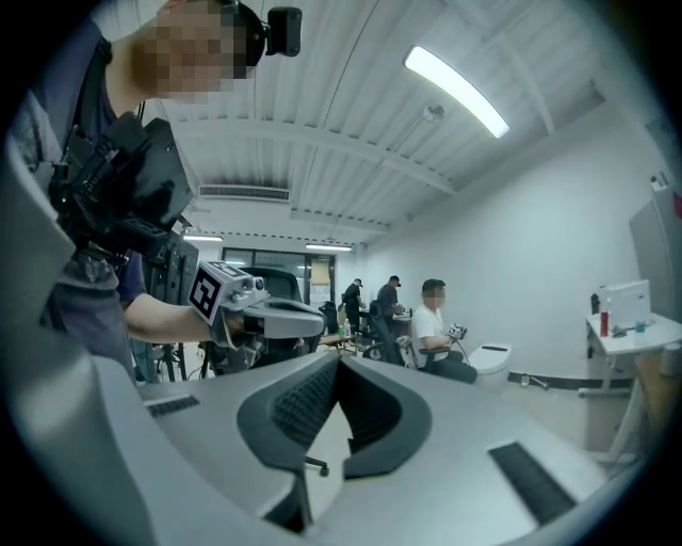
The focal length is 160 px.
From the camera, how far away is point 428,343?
1.103 meters

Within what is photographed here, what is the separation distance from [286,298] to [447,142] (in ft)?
7.930

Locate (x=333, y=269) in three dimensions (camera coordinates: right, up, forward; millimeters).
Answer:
(-180, 24, 4798)

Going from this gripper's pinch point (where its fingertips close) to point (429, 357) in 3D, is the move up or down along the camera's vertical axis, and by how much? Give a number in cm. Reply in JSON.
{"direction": "down", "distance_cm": 63.6}

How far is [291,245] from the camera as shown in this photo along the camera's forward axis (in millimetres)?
4533

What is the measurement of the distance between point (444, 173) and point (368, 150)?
4.263 feet

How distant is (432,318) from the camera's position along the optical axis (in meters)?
1.219

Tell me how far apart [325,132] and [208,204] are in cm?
205.8

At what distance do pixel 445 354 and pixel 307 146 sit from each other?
2662 mm

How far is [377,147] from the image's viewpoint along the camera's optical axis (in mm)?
1647

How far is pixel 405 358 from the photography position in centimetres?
120.3

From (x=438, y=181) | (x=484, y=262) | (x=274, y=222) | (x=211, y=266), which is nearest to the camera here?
(x=211, y=266)

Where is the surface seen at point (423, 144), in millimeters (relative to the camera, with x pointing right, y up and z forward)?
(1040, 1545, 1541)

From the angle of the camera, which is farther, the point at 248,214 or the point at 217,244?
the point at 217,244

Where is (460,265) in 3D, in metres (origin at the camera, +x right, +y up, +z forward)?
(1.791, 0.074, 2.029)

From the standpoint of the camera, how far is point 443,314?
2237 millimetres

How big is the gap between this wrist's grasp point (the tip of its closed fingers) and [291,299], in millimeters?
582

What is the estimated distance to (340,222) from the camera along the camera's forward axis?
11.064 feet

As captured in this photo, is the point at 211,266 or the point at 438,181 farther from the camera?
the point at 438,181

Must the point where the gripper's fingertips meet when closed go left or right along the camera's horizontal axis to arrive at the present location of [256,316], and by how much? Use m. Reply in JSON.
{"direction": "left", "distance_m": 0.093}

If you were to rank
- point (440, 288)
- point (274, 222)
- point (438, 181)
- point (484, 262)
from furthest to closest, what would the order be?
point (274, 222), point (438, 181), point (484, 262), point (440, 288)

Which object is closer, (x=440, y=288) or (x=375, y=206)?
(x=440, y=288)

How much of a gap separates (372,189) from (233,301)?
2.785 m

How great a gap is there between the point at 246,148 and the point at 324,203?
161.5 centimetres

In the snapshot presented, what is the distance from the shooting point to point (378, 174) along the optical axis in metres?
2.146

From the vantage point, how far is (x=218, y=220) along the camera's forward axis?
10.060 feet

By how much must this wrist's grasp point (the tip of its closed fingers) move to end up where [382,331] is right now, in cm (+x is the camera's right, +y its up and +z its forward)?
(39.7, -50.1, 127.0)
